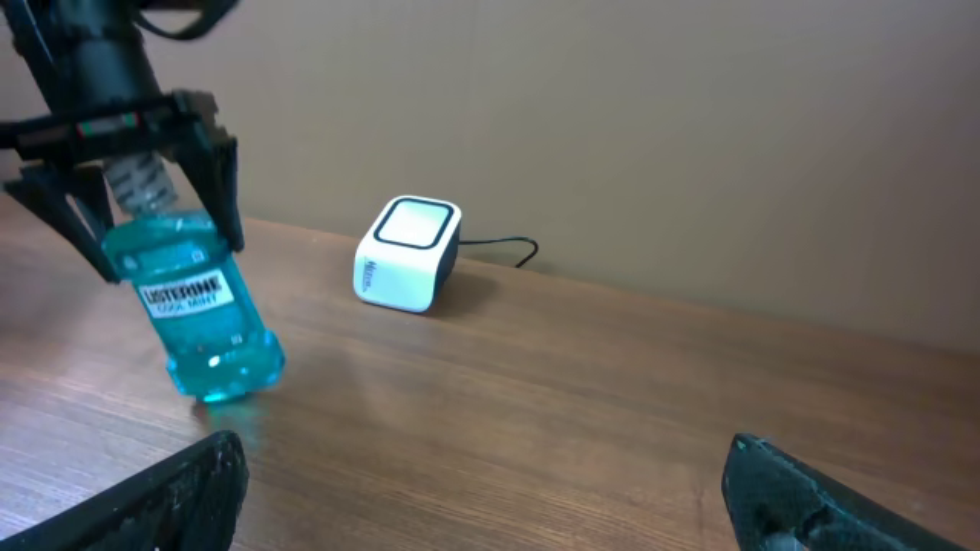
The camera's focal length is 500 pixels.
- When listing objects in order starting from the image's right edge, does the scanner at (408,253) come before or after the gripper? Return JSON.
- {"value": "after"}
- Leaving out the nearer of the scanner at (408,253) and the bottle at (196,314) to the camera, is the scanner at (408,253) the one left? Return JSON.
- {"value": "yes"}
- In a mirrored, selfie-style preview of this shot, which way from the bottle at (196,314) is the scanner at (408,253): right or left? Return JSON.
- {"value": "left"}
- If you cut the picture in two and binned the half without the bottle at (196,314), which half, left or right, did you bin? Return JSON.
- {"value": "right"}
